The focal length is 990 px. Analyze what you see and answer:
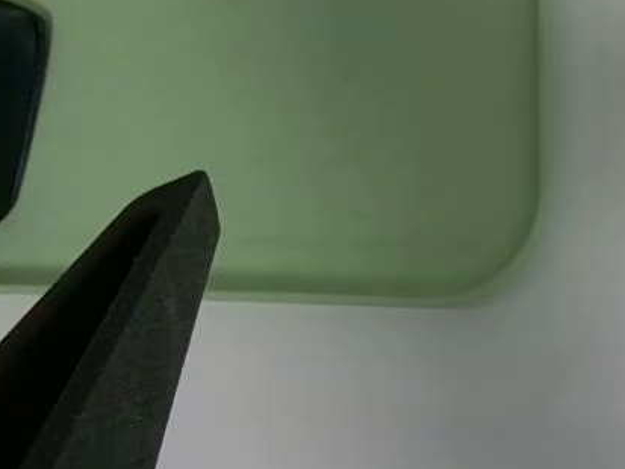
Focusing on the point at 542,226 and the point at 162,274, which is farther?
the point at 542,226

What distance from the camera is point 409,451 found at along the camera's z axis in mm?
305

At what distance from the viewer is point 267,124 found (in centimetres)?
31.4

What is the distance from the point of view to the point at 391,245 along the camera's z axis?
30.0cm

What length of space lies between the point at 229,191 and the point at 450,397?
95mm

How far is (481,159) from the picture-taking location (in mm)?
286

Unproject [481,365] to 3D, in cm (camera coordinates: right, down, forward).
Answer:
(5.1, 4.0, 29.2)

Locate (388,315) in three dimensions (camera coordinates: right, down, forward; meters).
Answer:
(0.024, 0.025, 0.304)

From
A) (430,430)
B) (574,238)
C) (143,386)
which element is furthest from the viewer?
(430,430)

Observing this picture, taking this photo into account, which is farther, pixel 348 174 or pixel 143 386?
pixel 348 174

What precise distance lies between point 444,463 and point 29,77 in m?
0.18

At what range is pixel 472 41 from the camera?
28.5 centimetres

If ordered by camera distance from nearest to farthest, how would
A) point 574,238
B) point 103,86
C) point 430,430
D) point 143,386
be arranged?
1. point 143,386
2. point 574,238
3. point 430,430
4. point 103,86

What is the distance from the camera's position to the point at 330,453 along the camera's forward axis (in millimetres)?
316

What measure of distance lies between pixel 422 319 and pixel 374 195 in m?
0.04

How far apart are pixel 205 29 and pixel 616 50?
0.13 m

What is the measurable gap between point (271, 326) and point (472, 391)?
0.224 ft

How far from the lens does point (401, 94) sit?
29.5 cm

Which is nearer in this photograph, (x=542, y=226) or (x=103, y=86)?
(x=542, y=226)

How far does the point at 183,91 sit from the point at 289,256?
6.2 cm

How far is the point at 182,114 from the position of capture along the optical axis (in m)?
0.33

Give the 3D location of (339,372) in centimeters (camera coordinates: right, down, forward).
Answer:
(1.0, 4.4, 31.2)

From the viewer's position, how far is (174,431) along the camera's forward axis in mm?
338
